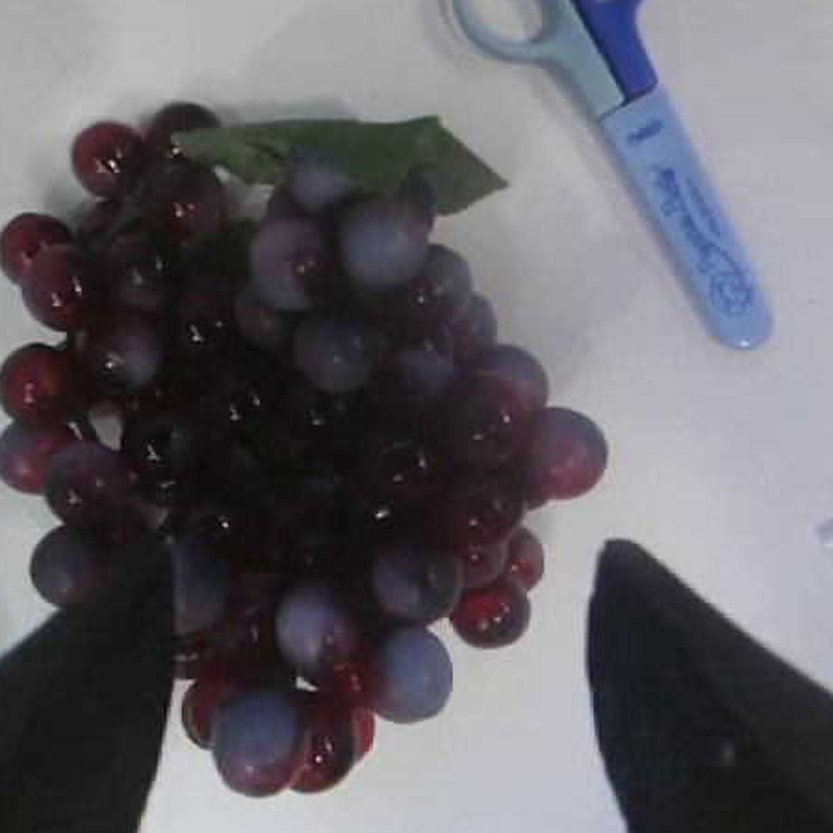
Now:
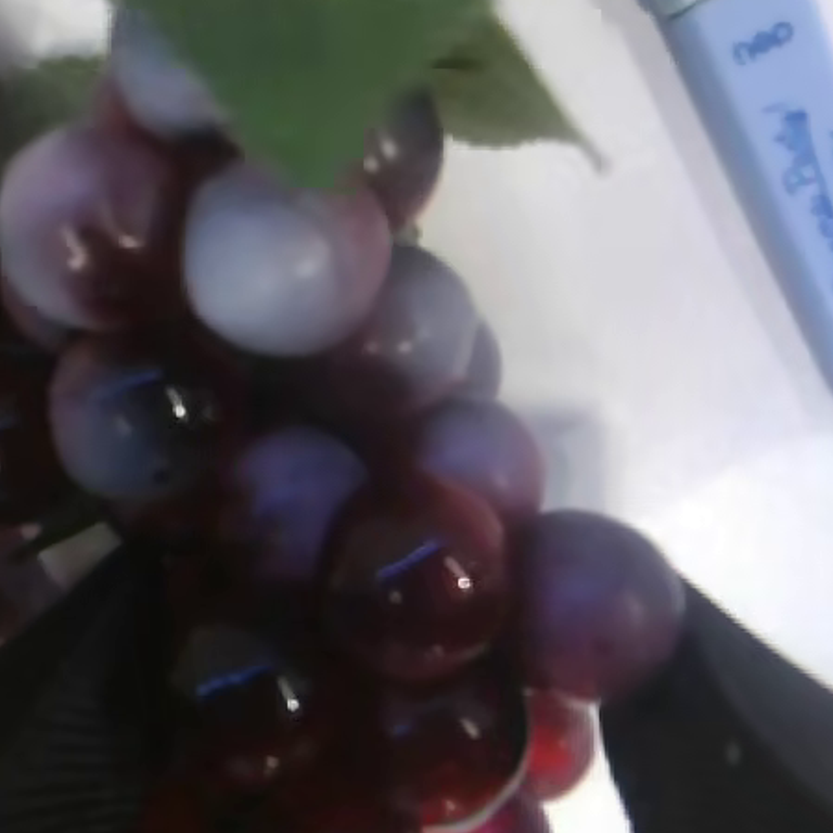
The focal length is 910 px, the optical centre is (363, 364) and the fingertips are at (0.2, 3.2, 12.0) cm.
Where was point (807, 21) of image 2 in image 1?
[670, 120]
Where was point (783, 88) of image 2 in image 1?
[658, 156]
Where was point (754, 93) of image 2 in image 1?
[640, 160]
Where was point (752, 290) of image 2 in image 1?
[654, 274]
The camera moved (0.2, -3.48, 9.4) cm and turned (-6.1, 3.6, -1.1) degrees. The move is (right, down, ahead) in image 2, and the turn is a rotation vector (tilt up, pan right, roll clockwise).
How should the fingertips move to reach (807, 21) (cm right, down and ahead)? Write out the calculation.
In image 1: (670, 120)
Lens distortion: small
With the camera's turn undone = (670, 120) rotated by (6.1, -3.6, 1.1) degrees = (622, 24)
Parallax in x = 622 - 807 = -185 px
Pixels from centre = 622 - 363 = 259 px
Depth = (focal length * move right - pixels from centre * move ahead) / parallax = (910 * 0.2 - 259 * 9.4) / (-185) = (182 - 2434.6) / (-185) = -2252.6 / (-185) = 12.2 cm
Right of the camera = (x - centre x) * depth / focal length = (807 - 363) * 12.2 / 910 = 6.0 cm
Down from the camera = (y - centre y) * depth / focal length = (21 - 364) * 12.2 / 910 = -4.6 cm
Offset = (right, down, depth) - fingertips = (6.0, -4.6, 12.2) - (0.2, 3.2, 12.0) = (5.8, -7.8, 0.2) cm
Between the fingers? no
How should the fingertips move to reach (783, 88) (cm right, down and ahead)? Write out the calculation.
In image 1: (658, 156)
Lens distortion: small
With the camera's turn undone = (658, 156) rotated by (6.1, -3.6, 1.1) degrees = (609, 61)
Parallax in x = 609 - 783 = -174 px
Pixels from centre = 609 - 363 = 246 px
Depth = (focal length * move right - pixels from centre * move ahead) / parallax = (910 * 0.2 - 246 * 9.4) / (-174) = (182 - 2312.4) / (-174) = -2130.4 / (-174) = 12.2 cm
Right of the camera = (x - centre x) * depth / focal length = (783 - 363) * 12.2 / 910 = 5.6 cm
Down from the camera = (y - centre y) * depth / focal length = (88 - 364) * 12.2 / 910 = -3.7 cm
Offset = (right, down, depth) - fingertips = (5.6, -3.7, 12.2) - (0.2, 3.2, 12.0) = (5.4, -6.9, 0.2) cm
Between the fingers? no
